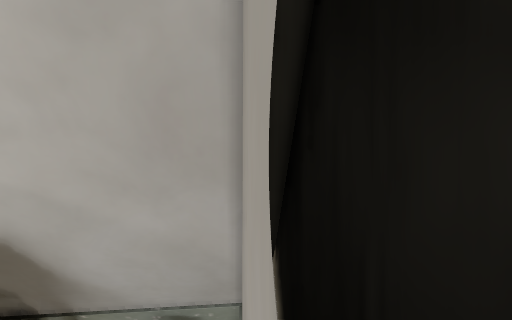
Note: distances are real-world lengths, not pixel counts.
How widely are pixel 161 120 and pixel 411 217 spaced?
0.369 m

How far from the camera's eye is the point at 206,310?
77.8 centimetres

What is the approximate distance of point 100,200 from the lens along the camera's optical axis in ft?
1.450

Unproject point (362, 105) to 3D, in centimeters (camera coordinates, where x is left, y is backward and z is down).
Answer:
(-9.1, -16.3, -4.6)

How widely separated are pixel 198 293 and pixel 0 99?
2.468 ft

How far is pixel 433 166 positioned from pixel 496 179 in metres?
0.026

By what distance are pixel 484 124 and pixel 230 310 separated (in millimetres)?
977

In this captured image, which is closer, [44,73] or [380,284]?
[380,284]

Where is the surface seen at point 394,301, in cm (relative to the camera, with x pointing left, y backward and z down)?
(-9.3, -12.9, 9.5)

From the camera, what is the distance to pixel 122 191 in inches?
17.00

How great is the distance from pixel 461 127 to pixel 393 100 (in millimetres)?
47

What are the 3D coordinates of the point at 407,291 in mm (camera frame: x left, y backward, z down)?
(-94, -119, 82)

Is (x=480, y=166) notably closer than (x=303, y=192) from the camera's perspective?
Yes

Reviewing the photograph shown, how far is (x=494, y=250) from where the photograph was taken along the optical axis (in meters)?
0.078

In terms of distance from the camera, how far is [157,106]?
13.17 inches

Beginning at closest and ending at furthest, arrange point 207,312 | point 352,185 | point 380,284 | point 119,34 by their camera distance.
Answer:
point 380,284
point 352,185
point 119,34
point 207,312

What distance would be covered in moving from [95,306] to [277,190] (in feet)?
2.806

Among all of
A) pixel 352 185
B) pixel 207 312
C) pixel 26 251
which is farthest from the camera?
pixel 207 312

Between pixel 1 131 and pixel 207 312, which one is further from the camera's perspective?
pixel 207 312

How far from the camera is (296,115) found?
1.175 feet

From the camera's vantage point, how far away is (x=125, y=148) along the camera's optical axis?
37.4 cm

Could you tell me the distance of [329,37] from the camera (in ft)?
0.735

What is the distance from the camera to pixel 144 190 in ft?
1.425
